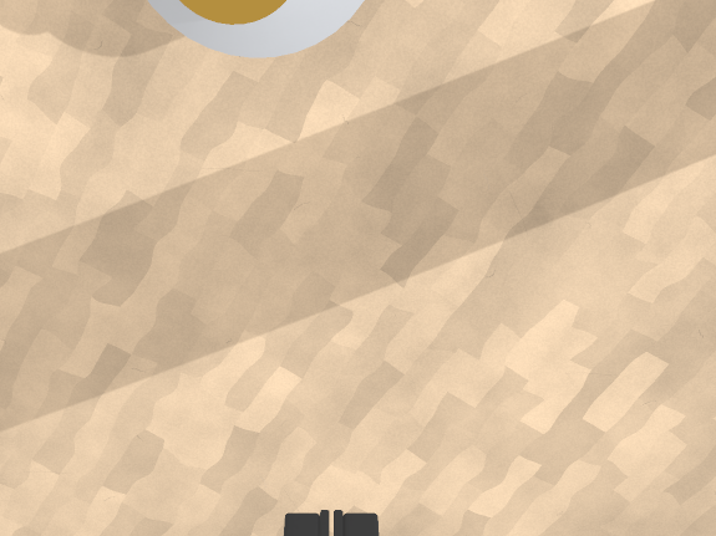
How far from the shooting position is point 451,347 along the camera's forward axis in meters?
0.394

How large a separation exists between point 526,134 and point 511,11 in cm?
4.6

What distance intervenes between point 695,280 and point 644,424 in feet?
0.235

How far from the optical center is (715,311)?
385 millimetres

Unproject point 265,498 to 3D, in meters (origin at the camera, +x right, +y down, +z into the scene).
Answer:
(-0.042, 0.105, 0.432)

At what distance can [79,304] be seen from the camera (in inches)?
15.20

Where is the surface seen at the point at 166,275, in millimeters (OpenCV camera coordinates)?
(-77, 3, 380)

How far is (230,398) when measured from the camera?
0.407m

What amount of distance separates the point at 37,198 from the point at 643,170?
23.1 centimetres

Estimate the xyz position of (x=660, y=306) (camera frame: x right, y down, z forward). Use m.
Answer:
(0.123, 0.016, 0.384)

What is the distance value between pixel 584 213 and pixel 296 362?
132 mm

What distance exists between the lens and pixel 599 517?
17.13 inches

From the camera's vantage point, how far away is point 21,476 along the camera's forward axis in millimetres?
427

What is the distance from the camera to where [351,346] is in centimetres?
39.4

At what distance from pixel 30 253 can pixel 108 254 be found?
0.031m

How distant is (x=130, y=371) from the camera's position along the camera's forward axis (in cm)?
40.1

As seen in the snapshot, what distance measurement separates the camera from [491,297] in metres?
0.383
